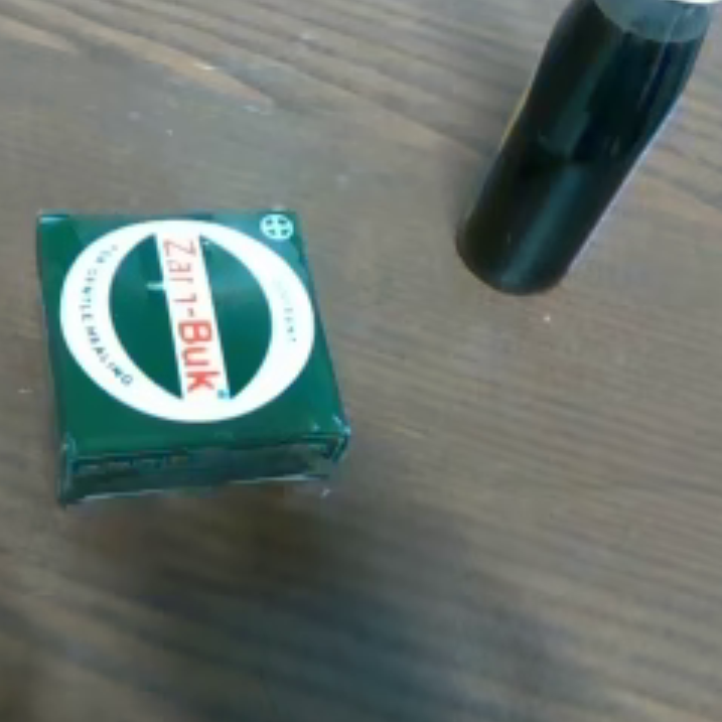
the small green box_width	60 mm
estimated depth of the small green box	206 mm
